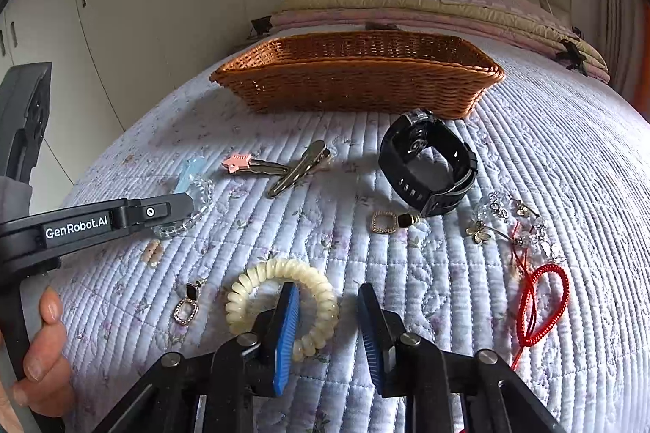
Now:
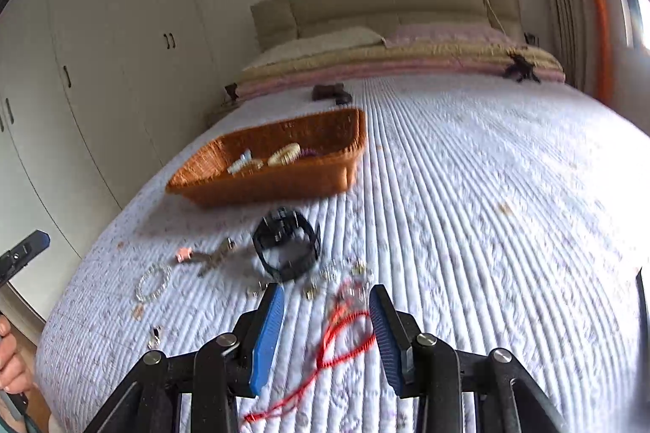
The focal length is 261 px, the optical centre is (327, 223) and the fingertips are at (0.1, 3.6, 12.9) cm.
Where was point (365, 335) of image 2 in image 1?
[554, 300]
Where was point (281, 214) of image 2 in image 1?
[425, 116]
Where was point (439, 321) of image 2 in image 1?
[602, 281]
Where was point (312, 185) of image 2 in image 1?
[434, 99]
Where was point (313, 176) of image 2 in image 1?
[447, 86]
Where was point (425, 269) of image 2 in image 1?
[577, 224]
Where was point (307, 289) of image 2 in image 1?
[471, 227]
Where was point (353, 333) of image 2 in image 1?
[542, 297]
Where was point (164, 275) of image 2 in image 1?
[201, 195]
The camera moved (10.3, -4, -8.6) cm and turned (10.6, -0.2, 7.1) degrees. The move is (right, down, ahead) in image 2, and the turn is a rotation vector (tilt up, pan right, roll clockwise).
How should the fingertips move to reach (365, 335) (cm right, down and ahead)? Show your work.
Same point in image 1: (554, 300)
Lens distortion: too large to triangulate
Estimated depth: about 17.8 cm
Right of the camera: about 2.8 cm
Down from the camera: about 8.2 cm
Offset = (right, down, depth) - fingertips = (2.8, 8.2, 17.8) - (0.1, 3.6, 12.9) = (2.7, 4.6, 4.9) cm
Between the fingers? no
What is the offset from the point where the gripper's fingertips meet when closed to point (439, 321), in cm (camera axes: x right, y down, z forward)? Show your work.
Same point in image 1: (602, 281)
Lens distortion: too large to triangulate
Estimated depth: about 17.2 cm
Right of the camera: about 8.3 cm
Down from the camera: about 7.3 cm
Offset = (right, down, depth) - fingertips = (8.3, 7.3, 17.2) - (0.1, 3.6, 12.9) = (8.2, 3.7, 4.3) cm
Between the fingers? no
